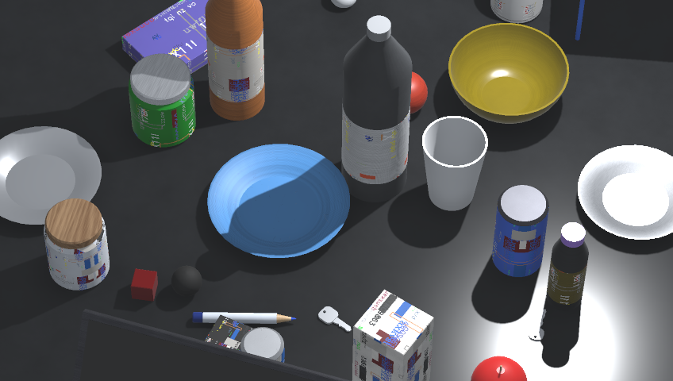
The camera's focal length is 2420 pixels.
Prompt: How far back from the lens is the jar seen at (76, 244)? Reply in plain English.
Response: Approximately 3.06 metres.

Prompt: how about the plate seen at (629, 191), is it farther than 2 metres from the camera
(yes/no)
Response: Yes

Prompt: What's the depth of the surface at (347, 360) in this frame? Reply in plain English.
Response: I'd say 3.08 metres.

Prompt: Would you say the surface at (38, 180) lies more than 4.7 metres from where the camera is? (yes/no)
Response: No

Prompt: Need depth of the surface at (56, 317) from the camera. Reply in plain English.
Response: Close to 3.12 metres.

